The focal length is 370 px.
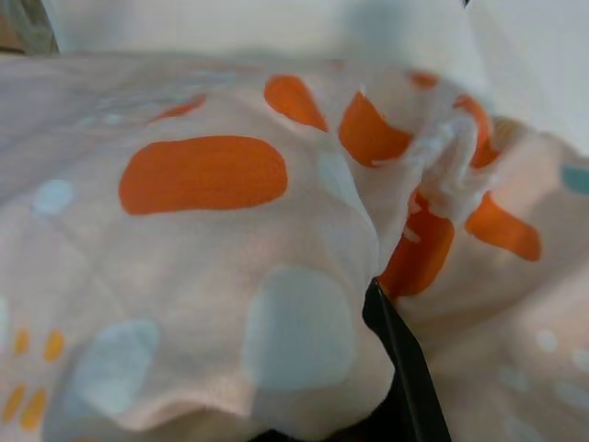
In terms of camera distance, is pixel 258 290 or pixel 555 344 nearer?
pixel 258 290

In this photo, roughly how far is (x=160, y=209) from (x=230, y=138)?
0.021 meters

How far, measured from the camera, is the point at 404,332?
7.4 cm

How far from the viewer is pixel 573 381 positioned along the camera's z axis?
83mm

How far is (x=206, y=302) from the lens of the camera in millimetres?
60

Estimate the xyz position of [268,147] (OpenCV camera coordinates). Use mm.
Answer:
(-5, -14, 75)

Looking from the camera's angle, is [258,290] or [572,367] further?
[572,367]

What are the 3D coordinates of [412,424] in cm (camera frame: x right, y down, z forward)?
(2.0, 3.5, 6.2)

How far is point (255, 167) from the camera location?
70 millimetres

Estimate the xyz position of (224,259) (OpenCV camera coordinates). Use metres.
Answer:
(-0.011, 0.007, 0.061)

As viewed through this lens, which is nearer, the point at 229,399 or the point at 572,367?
the point at 229,399

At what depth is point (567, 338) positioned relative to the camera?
0.087 m

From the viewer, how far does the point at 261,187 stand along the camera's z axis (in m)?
0.067

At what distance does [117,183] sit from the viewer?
7.2 cm

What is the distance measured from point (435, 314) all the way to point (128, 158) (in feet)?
0.282

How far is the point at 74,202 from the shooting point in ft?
0.247

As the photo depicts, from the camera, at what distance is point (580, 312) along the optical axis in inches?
3.33

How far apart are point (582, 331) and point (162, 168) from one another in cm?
9.8

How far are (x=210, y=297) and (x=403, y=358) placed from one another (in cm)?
4.0
